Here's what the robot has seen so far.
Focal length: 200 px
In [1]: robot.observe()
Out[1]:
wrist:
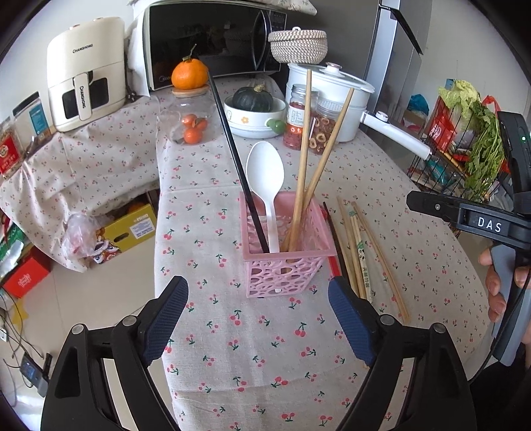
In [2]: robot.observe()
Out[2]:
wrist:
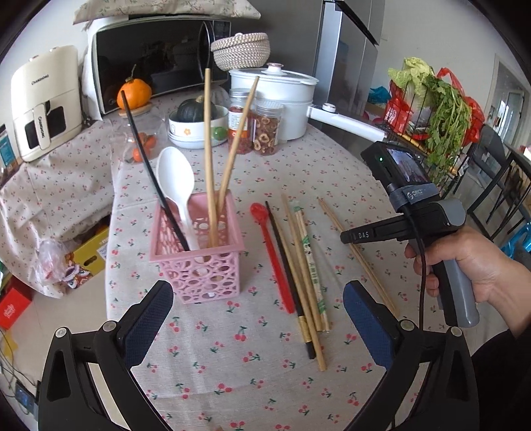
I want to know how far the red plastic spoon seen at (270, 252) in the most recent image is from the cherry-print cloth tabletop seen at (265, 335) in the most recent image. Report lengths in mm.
112mm

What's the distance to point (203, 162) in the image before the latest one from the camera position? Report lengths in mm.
383mm

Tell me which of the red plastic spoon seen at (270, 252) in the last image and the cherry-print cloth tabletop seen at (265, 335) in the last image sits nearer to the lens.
the cherry-print cloth tabletop

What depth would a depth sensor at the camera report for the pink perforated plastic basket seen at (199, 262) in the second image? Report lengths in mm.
163mm

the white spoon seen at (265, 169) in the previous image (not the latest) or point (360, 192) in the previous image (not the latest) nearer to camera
the white spoon seen at (265, 169) in the previous image (not the latest)

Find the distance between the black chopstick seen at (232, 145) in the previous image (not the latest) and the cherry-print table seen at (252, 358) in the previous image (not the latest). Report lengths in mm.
216mm

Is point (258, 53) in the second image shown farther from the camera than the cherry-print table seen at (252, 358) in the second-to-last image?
yes

